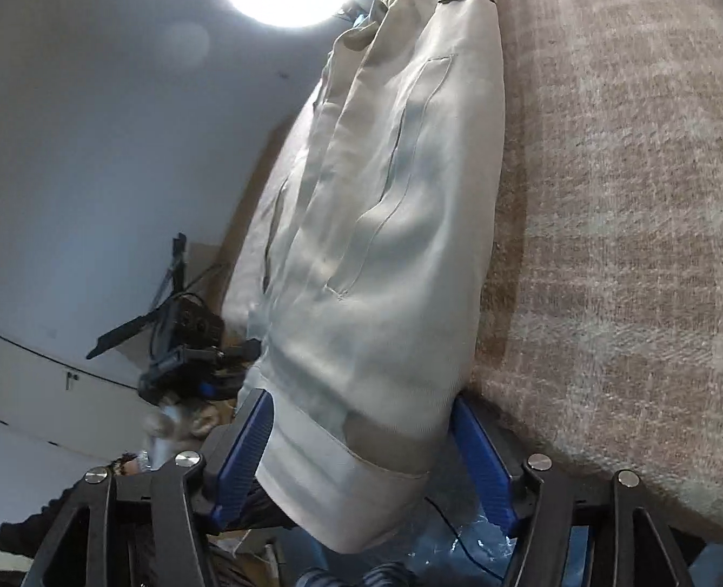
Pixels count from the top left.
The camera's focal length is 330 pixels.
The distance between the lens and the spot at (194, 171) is 212 cm.
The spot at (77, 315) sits 171 cm from the camera.
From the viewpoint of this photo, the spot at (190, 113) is 197 cm away.
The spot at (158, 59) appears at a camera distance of 166 cm.
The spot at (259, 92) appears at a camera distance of 204 cm.
